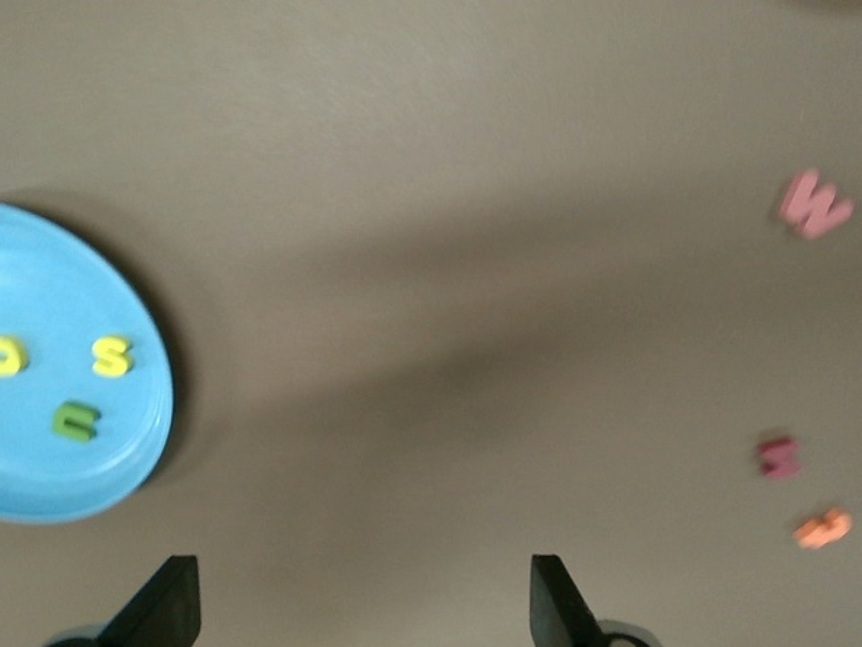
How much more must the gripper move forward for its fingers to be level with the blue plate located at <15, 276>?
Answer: 6.4 inches.
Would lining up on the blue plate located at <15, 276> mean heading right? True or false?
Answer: False.
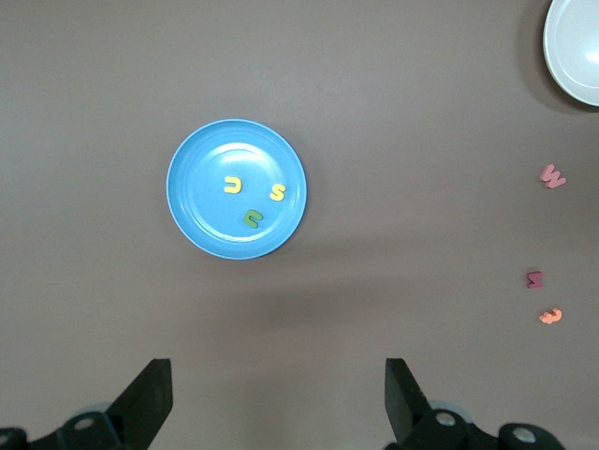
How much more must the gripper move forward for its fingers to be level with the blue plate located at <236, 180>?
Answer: 14.5 inches.
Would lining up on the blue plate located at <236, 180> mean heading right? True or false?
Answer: False.
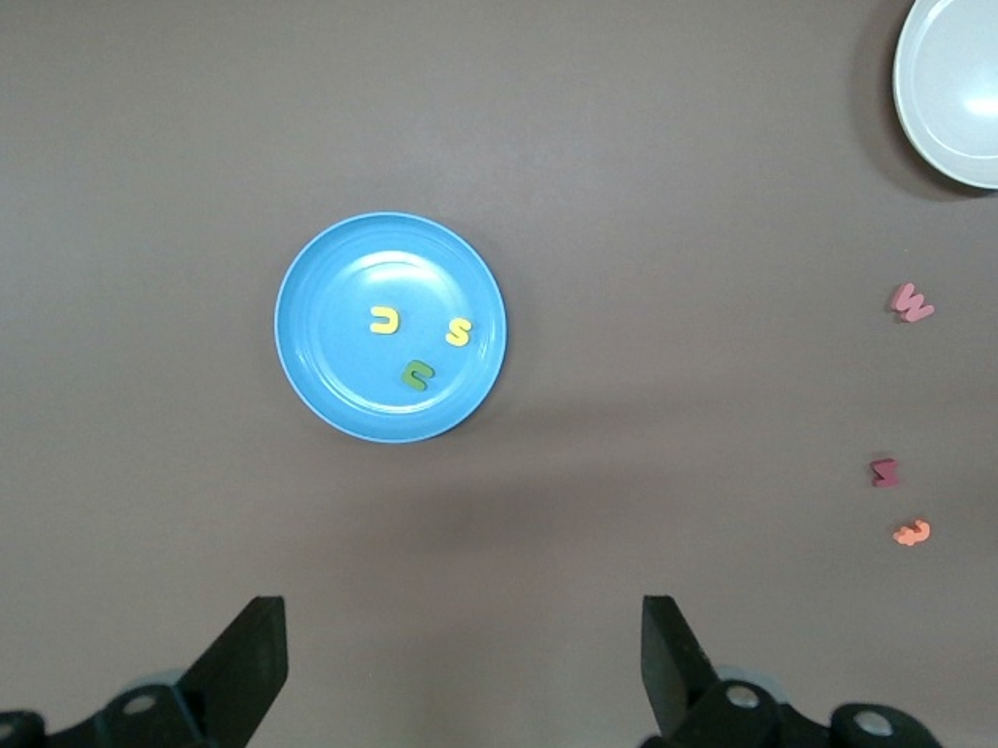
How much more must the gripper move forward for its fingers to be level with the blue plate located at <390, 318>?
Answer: 14.6 inches.
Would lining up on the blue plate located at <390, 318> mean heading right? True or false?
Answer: False.
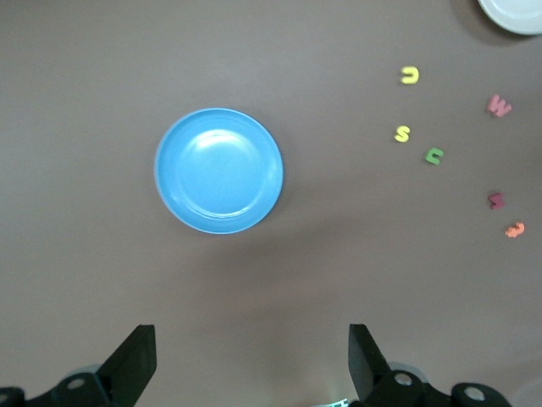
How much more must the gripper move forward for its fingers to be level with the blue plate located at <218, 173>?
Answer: 14.7 inches.
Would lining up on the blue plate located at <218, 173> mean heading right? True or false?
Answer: False.
